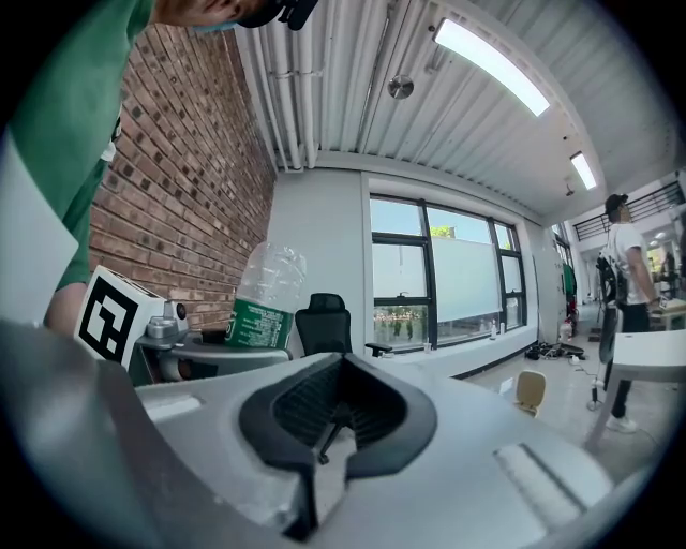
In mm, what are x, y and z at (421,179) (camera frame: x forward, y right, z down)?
(1926, 1093, -1308)

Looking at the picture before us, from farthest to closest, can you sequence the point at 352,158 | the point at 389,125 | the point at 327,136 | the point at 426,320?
the point at 426,320, the point at 352,158, the point at 327,136, the point at 389,125

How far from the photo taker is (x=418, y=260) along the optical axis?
6.905 feet

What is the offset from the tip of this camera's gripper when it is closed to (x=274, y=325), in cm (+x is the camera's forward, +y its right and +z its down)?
(3.3, -5.5, -0.6)

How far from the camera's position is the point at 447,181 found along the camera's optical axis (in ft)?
6.250

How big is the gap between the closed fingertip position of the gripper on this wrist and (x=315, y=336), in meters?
1.280

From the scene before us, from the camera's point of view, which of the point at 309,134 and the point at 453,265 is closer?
the point at 309,134

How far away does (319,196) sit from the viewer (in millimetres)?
1759

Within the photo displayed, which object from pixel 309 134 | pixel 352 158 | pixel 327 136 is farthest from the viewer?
pixel 352 158

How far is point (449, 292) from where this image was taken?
210.3 centimetres

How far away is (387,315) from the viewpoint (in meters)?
1.964

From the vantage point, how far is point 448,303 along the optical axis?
6.811 ft

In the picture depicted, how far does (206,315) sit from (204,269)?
251mm

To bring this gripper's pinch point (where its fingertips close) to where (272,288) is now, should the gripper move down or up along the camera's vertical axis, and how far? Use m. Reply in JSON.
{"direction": "up", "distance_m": 0.039}

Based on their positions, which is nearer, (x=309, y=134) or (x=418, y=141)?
(x=309, y=134)

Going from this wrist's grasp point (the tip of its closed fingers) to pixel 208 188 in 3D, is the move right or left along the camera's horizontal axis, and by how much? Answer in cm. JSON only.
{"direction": "left", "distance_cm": 71.1}

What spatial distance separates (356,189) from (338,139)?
650 mm

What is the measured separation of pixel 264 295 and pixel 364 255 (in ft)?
5.274

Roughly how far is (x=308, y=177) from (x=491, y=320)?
360.0 cm

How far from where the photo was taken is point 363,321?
5.272 ft

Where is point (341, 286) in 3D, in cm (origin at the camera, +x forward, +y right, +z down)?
(163.2, -1.4, 13.0)

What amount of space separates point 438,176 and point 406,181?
52.8cm

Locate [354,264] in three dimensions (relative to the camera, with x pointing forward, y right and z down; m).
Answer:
(1.682, 0.120, -0.102)

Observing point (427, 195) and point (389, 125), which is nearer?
point (389, 125)

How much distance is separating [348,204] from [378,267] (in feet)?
2.804

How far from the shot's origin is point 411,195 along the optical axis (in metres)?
2.158

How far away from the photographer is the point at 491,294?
7.245 feet
